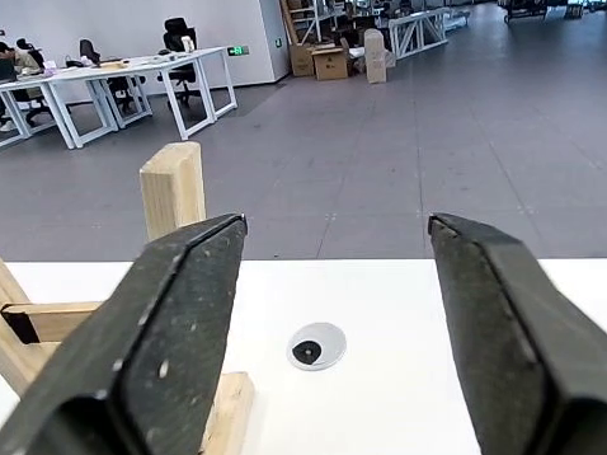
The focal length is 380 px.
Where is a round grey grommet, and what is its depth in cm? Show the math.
Location: (315, 348)
Endpoints: (287, 346), (346, 346)
Apparent size = 346 - 287 = 59 px
Real size: about 5.9 cm
Depth = focal length * real size / apparent size = 380 * 5.9 / 59 = 38.0 cm
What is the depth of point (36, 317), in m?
0.257
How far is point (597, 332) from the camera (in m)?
0.054
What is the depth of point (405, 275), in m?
0.455
